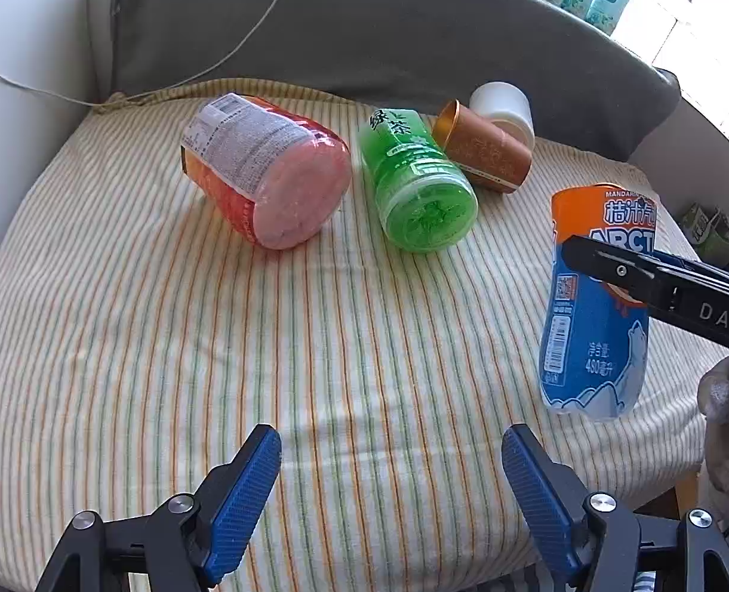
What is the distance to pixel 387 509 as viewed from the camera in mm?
154

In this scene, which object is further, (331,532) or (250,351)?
(250,351)

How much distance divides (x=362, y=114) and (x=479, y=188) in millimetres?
164

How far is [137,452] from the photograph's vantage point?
14.8cm

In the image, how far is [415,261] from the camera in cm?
25.5

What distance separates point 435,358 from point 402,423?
4.6cm

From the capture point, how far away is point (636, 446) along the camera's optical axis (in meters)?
0.19

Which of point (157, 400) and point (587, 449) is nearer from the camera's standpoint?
point (157, 400)

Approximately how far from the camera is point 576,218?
0.550 feet

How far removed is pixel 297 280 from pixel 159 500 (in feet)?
0.49

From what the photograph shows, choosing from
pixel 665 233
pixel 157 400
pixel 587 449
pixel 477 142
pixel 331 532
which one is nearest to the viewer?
pixel 331 532

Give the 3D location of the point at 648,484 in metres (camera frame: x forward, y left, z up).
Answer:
(0.182, -0.207, -0.134)

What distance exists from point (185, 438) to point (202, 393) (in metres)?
0.03

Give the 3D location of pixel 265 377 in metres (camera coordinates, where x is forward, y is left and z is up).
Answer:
(0.186, 0.052, -0.042)

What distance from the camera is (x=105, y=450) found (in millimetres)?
143

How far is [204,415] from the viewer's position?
0.548ft

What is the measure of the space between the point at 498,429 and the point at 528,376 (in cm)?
4.5

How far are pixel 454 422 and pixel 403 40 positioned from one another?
423 millimetres

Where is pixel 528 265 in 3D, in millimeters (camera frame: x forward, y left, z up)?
(275, -131, 26)

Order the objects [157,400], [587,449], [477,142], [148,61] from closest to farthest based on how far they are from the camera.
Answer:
1. [157,400]
2. [587,449]
3. [477,142]
4. [148,61]

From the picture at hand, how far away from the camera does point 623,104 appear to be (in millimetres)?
423

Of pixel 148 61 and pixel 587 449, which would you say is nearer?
pixel 587 449

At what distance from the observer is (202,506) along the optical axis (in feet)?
0.23
